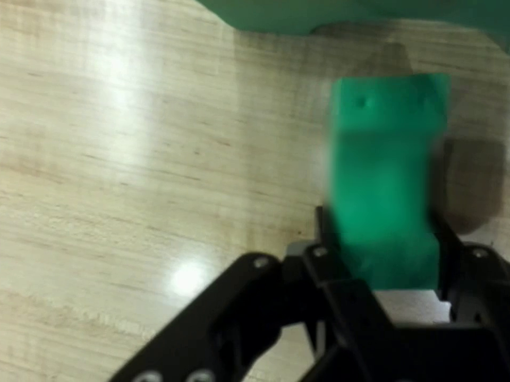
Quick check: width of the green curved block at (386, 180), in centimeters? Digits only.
3.5
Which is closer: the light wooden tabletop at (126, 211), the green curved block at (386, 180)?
green curved block
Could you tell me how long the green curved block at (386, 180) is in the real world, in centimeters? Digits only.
7.2
